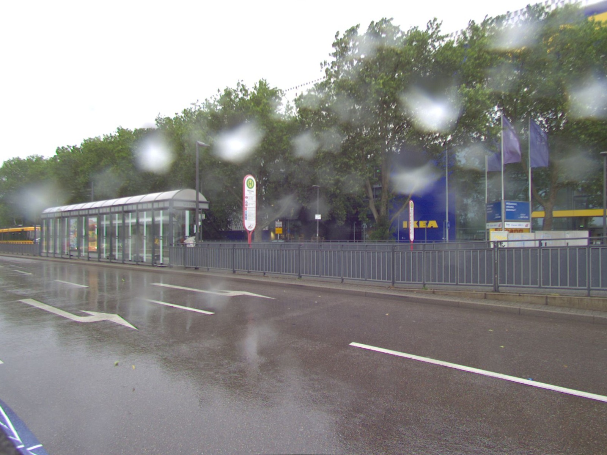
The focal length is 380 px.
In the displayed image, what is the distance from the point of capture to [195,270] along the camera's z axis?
13804mm

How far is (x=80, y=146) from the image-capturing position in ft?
215

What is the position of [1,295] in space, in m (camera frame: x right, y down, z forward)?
(-7.86, 1.71, 9.85)

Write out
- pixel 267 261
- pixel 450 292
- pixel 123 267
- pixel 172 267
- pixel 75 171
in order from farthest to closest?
pixel 75 171 → pixel 123 267 → pixel 172 267 → pixel 267 261 → pixel 450 292

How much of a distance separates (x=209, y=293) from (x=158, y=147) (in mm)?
35729

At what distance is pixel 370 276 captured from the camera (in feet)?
29.4

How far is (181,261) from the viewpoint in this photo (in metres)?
14.2

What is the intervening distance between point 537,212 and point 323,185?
2985cm

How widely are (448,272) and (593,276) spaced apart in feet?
7.71

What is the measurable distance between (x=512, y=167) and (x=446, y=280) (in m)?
32.1

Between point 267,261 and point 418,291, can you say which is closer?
point 418,291

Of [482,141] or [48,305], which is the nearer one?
[48,305]

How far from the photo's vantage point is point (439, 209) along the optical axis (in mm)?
57602

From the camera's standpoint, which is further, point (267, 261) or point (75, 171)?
point (75, 171)

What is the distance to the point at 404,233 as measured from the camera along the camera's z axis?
61.4 m

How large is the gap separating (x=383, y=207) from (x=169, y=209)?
24915mm

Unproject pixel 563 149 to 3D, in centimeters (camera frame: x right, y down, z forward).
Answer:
(2307, -673, 3355)

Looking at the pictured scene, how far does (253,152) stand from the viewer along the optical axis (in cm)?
3850

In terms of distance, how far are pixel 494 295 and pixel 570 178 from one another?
33.0m

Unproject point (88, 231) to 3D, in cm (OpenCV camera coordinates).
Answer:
(-1144, 18, 2015)

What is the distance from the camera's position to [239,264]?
39.2 feet

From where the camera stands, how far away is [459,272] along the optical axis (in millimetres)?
7605

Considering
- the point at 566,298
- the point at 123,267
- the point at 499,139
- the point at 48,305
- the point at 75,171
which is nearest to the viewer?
the point at 566,298
